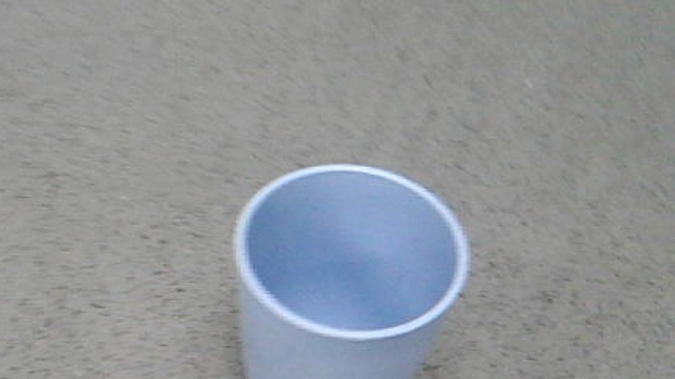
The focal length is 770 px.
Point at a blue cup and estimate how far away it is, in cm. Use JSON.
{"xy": [351, 257], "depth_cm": 31.4}
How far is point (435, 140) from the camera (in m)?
0.458
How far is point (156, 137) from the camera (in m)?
0.454
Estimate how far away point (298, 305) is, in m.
0.329
